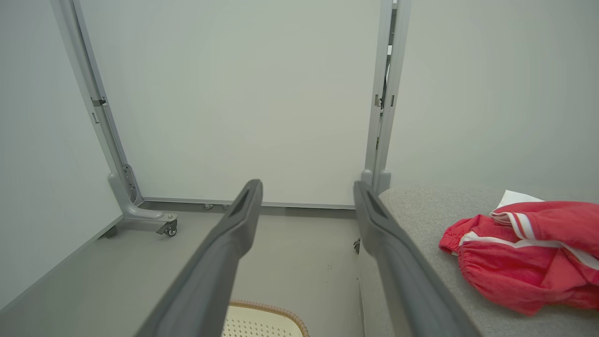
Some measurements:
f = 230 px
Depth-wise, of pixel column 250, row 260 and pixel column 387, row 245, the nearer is pixel column 387, row 245.
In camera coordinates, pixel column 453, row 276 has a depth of 28.5 centimetres.
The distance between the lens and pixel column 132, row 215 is 86.1 centimetres.
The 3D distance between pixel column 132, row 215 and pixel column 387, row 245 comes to 103.9 centimetres.
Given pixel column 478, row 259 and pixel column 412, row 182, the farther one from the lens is pixel column 412, row 182.
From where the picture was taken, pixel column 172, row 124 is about 84.3 centimetres away.
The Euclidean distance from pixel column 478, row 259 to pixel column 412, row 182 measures 62.3 centimetres.
